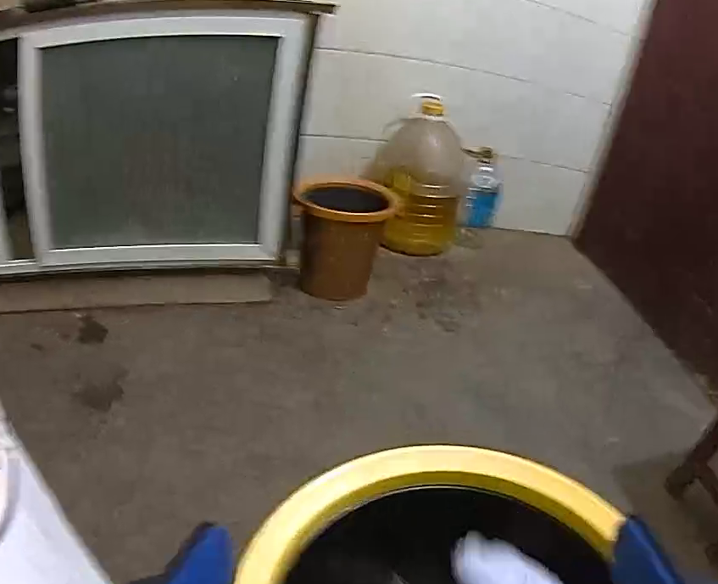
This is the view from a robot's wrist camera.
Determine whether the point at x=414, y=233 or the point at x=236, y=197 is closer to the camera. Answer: The point at x=236, y=197.
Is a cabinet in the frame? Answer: Yes.
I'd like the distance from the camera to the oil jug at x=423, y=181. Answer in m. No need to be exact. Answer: 1.6 m.
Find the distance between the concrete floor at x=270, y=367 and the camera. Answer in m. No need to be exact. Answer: 1.1 m.
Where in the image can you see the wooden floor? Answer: This photo doesn't show any wooden floor.
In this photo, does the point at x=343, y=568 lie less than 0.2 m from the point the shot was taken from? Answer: No.
